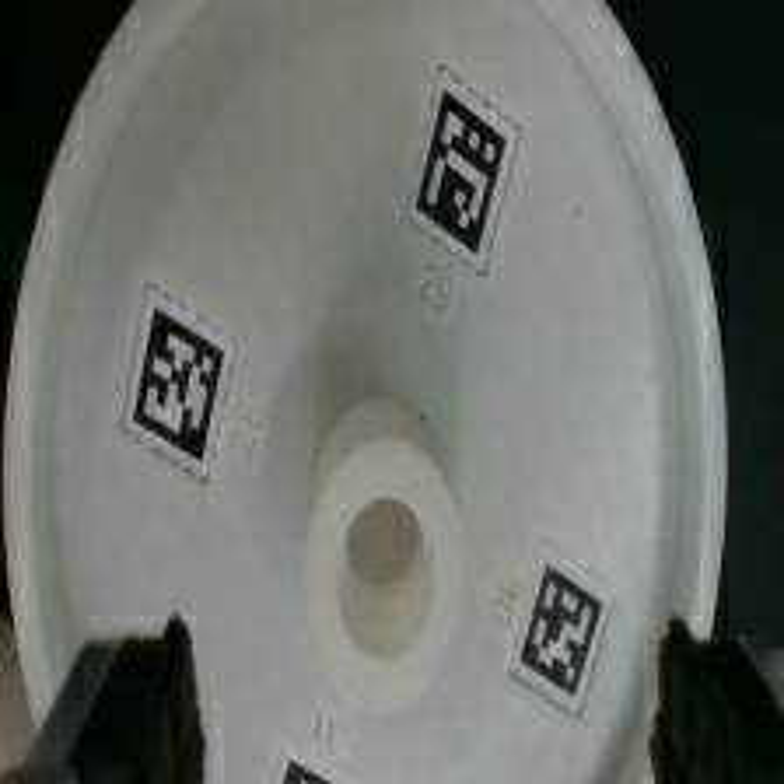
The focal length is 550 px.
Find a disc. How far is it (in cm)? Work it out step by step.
Pixel: (372, 348)
Edges: (12, 392), (722, 392)
Apparent size = 722 - 12 = 710 px
Physical size ≈ 18.9 cm
Distance = focal length * physical size / apparent size = 550 * 18.9 / 710 = 14.6 cm
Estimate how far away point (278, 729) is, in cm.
17.6
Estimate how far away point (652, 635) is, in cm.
17.4
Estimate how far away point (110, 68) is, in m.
0.134
